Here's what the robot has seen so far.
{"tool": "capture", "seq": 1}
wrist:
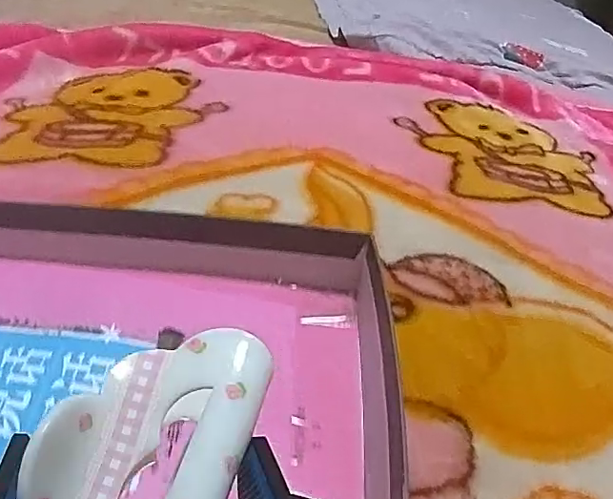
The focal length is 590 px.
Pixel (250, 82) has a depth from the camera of 58.3 cm.
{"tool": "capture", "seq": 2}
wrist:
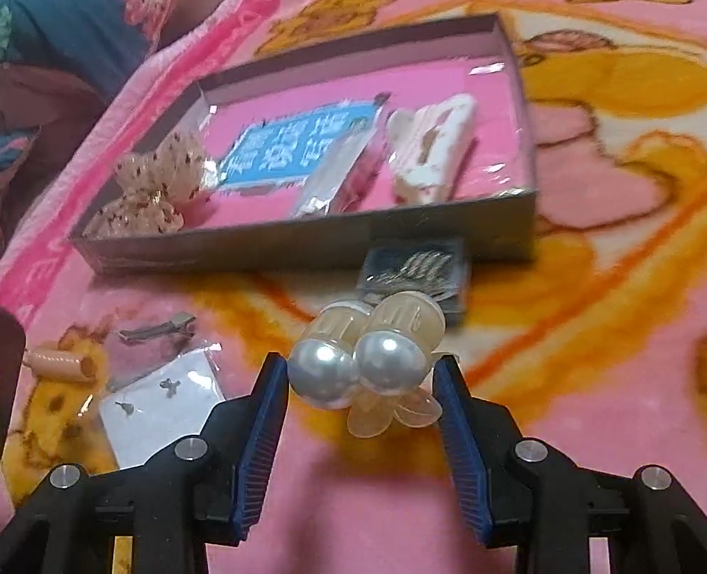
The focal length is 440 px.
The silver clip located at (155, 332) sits 19.8 cm from the camera.
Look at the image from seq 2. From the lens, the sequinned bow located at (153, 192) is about 26.7 cm away.
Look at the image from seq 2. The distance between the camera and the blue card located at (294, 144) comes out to 30.1 cm.
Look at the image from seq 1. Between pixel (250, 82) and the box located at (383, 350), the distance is 39.8 cm.
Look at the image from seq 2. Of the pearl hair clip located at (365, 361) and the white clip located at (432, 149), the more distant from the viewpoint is the white clip.
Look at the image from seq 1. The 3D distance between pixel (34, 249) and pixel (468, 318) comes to 26.0 cm.
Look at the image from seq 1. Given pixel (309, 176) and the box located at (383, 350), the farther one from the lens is pixel (309, 176).
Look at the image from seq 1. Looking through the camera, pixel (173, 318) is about 29.8 cm away.
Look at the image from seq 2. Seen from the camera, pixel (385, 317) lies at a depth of 12.1 cm.
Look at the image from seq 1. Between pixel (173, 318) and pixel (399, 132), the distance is 31.4 cm.
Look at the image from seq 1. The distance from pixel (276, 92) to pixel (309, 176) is 16.5 cm.
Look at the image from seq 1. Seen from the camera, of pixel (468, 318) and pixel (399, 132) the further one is pixel (399, 132).
